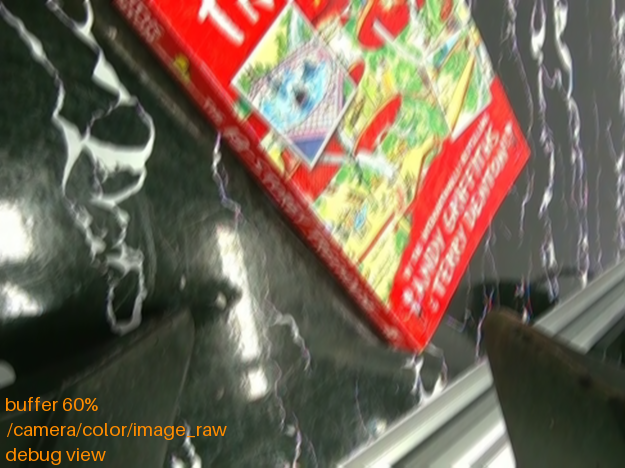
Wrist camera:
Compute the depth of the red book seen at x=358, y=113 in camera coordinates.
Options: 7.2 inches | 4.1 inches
7.2 inches
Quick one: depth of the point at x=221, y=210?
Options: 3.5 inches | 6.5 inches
6.5 inches
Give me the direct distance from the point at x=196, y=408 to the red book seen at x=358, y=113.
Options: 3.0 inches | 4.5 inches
4.5 inches
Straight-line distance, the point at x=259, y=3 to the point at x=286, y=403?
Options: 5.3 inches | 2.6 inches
5.3 inches
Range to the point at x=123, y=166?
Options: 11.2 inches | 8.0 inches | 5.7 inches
5.7 inches
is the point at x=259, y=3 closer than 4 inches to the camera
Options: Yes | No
No
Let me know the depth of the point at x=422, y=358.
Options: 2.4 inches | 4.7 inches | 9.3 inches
9.3 inches
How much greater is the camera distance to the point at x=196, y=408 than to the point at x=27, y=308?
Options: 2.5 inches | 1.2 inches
1.2 inches
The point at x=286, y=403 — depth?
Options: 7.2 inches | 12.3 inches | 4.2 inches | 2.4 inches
7.2 inches
